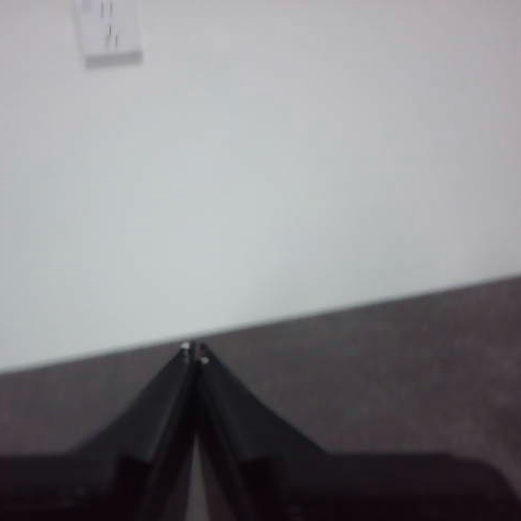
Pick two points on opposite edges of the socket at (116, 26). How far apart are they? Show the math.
Actual size: about 8.6 cm
Endpoints: (80, 30), (138, 24)
Size in pixels = sqrt((138 - 80)^2 + (30 - 24)^2) = 58 px
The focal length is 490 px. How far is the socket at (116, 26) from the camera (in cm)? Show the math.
Depth = focal length * actual size / size in pixels = 490 * 8.6 / 58 = 72.7 cm
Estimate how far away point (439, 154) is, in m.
0.879
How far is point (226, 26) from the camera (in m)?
0.762
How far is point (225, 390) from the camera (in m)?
0.102
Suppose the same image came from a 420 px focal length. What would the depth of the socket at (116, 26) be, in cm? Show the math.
Depth = focal length * actual size / size in pixels = 420 * 8.6 / 58 = 62.3 cm
